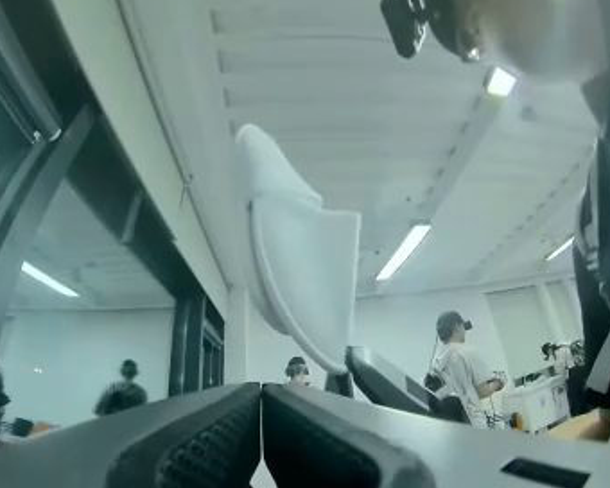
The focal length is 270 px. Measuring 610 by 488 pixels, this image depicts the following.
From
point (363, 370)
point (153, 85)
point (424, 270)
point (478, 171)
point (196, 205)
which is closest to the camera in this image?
point (363, 370)

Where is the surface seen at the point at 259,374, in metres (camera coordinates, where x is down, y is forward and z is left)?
(1.742, 3.344, 0.569)

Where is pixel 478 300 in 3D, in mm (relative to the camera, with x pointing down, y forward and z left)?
(942, 4402, -3031)

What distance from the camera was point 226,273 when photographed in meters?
2.89

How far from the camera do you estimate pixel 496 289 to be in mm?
4524

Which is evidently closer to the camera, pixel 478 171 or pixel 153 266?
pixel 153 266

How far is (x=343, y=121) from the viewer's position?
6.075 feet

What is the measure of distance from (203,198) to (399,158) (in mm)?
1601

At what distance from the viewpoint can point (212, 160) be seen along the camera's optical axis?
159.2 centimetres

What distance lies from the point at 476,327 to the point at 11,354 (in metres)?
8.20

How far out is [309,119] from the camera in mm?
1802

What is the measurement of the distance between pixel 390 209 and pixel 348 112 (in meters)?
1.23

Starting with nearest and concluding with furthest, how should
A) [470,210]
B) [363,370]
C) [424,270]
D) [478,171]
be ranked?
[363,370], [478,171], [470,210], [424,270]

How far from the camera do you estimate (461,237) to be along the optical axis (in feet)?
10.89

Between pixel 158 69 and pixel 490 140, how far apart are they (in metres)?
2.47

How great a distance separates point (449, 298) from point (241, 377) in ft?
11.83

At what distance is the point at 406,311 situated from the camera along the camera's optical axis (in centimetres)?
419.0

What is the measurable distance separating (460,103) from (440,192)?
3.066 feet

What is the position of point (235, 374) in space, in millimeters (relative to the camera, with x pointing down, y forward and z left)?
(1391, 2622, 700)

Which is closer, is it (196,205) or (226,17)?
(226,17)

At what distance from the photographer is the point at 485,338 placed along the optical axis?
13.144 ft

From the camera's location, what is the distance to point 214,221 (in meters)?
2.10

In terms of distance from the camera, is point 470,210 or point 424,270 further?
point 424,270
